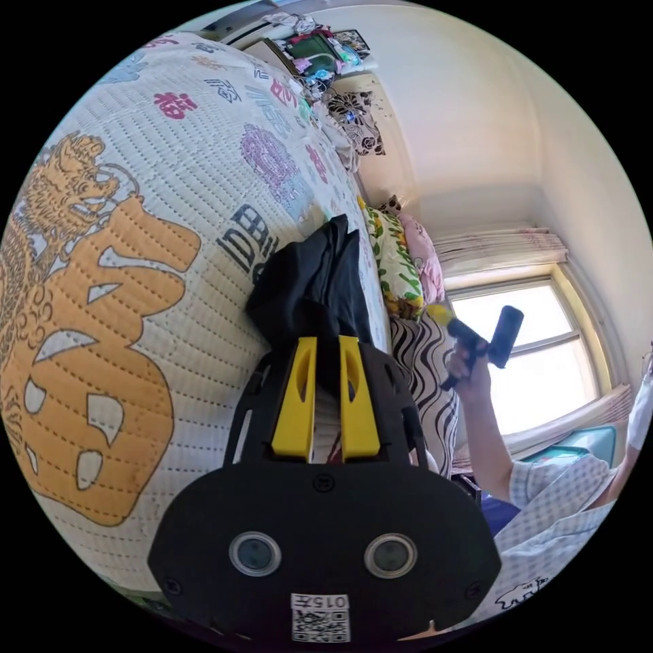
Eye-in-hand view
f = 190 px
- Nearer to camera: the spot at column 365, row 428, or the spot at column 262, row 248? Answer in a sentence.
- The spot at column 365, row 428 is nearer.
- Nearer to camera: the spot at column 277, row 494, or the spot at column 413, row 173? Answer in a sentence.
- The spot at column 277, row 494 is nearer.
- Nearer to camera: the spot at column 367, row 500, or the spot at column 265, row 426? Answer in a sentence.
- The spot at column 367, row 500 is nearer.
- Give me the depth of the spot at column 300, row 441. (Unit: inches) Tell me briefly.
- 2.5 inches, roughly.
- Give me the direct distance from the spot at column 300, row 441 to the spot at column 277, row 494. (Unit: inches) Tell me briefly.
- Straight line: 0.9 inches.
